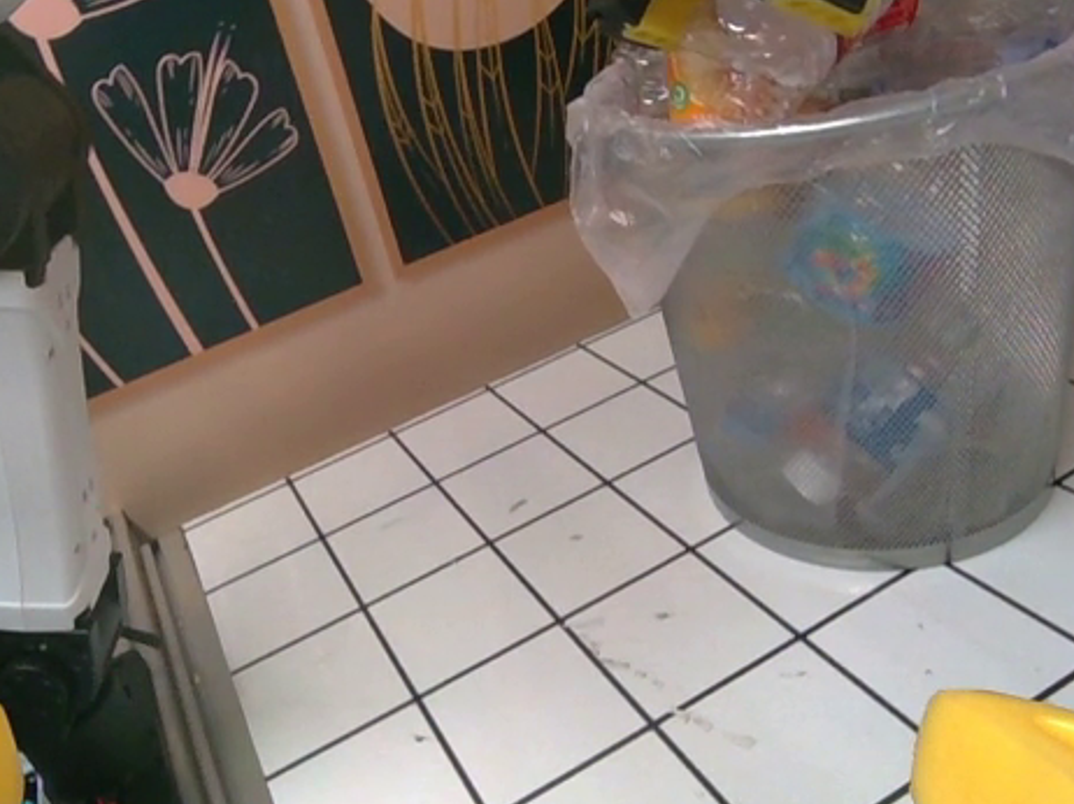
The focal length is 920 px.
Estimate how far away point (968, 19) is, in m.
0.522
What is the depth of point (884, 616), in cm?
50.7
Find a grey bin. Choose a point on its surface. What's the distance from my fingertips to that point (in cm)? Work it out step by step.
Where the fingertips would meet: at (463, 745), depth ≈ 9.3 cm
Grey bin: at (870, 321), depth ≈ 44.1 cm
Ahead = object depth - fingertip depth = 44.1 - 9.3 = 34.8 cm
Right of the fingertips ≈ 20.4 cm
Down from the fingertips ≈ -7.6 cm
Straight-line distance = √(ahead² + right² + down²) = √(34.8² + 20.4² + (-7.6)²) = 41.0 cm
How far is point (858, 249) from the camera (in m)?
0.420
